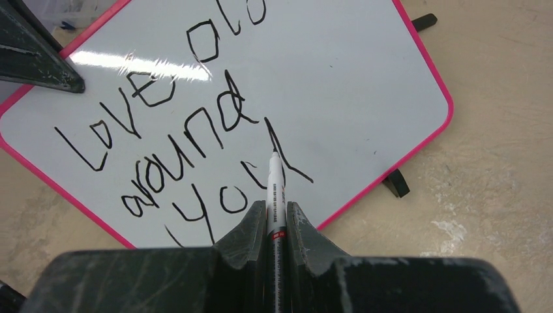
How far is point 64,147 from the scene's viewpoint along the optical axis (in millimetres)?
243

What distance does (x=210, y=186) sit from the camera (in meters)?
0.282

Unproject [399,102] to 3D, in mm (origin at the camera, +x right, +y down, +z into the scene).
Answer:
(116, -58, 279)

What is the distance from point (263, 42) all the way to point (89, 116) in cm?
16.5

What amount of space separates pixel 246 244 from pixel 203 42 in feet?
0.712

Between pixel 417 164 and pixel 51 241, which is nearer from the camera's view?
pixel 417 164

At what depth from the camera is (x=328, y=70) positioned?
267 mm

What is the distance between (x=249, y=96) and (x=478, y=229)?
0.874 ft

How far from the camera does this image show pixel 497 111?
309mm

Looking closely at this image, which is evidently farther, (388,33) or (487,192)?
(487,192)

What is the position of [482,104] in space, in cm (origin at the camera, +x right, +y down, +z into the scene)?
(22.6, -6.3, 31.5)

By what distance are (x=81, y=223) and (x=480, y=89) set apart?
0.571 metres

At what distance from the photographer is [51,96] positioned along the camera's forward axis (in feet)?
0.754

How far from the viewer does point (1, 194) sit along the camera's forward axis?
487 millimetres

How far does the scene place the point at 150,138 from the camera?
10.19 inches

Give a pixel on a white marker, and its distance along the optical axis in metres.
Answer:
(274,189), 0.156 metres

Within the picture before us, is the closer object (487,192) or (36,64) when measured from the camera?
(36,64)

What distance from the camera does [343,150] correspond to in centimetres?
28.5
